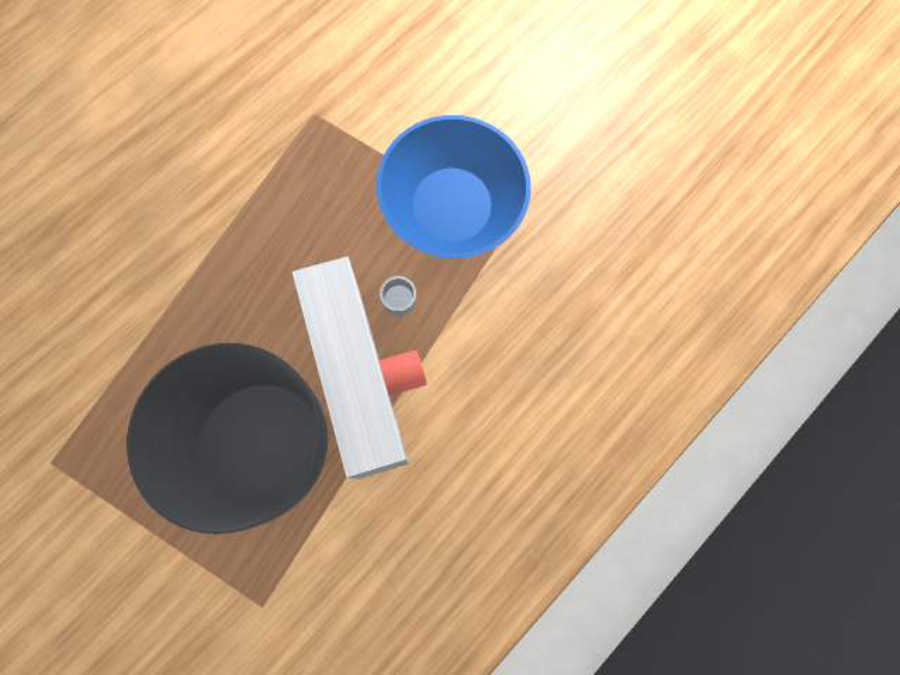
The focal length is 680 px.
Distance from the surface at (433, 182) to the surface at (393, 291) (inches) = 4 inches
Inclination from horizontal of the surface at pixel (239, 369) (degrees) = 82 degrees
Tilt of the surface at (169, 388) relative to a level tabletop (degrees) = 88 degrees
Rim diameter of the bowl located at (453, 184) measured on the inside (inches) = 5 inches
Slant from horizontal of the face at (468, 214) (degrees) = 0 degrees
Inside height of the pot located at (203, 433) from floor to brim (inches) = 4 inches
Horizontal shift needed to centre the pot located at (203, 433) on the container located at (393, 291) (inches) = 7 inches
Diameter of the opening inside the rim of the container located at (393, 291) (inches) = 1 inch
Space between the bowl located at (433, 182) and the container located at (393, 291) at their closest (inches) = 1 inch
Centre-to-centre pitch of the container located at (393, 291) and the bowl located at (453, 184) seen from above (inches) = 4 inches
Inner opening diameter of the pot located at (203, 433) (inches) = 5 inches
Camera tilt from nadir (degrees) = 13 degrees
